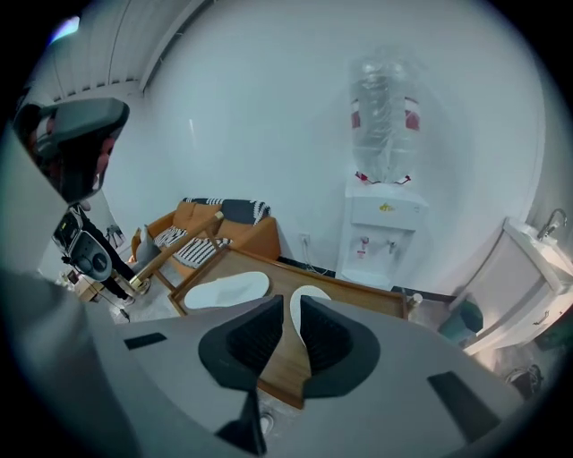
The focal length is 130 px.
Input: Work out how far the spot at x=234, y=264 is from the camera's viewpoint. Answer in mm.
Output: Roughly 457 millimeters from the viewpoint.
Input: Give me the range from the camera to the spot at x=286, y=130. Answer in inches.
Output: It's about 26.4 inches away.
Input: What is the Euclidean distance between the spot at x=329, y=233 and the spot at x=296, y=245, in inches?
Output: They're about 12.1 inches apart.
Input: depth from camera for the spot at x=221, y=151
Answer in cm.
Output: Around 95.1 centimeters.
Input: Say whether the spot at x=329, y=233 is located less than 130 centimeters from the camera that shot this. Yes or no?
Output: yes
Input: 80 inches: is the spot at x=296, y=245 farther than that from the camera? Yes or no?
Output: no
